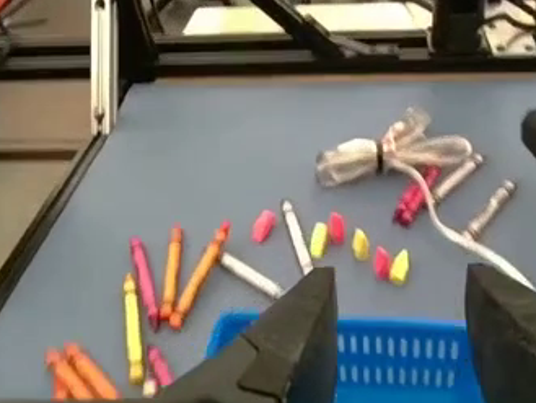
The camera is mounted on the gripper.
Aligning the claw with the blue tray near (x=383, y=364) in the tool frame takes 1.0 cm to the right and 13.6 cm down.
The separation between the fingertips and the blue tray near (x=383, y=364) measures 21.0 cm.
